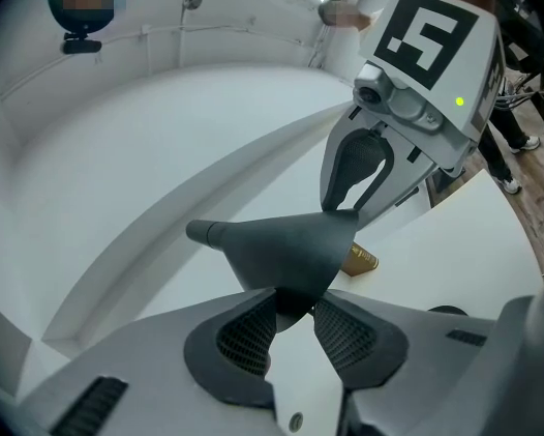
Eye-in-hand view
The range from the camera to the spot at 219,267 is 556mm.
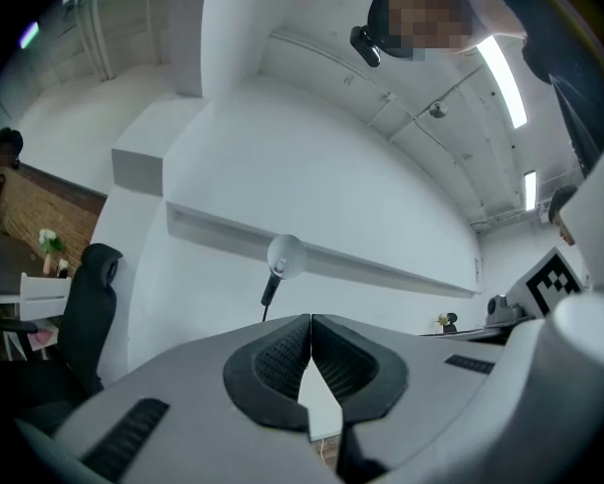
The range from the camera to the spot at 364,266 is 1214mm.
